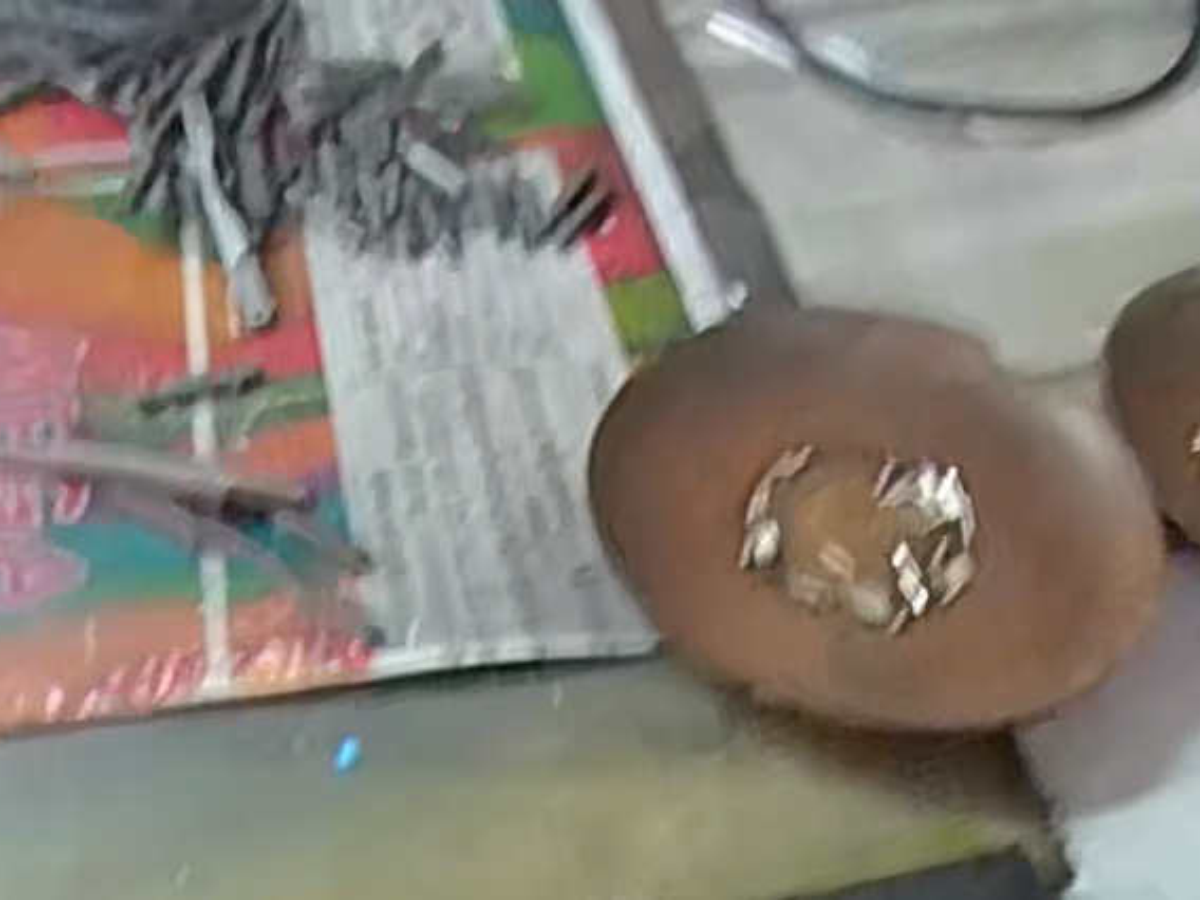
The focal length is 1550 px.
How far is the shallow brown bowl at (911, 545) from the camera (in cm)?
32.9
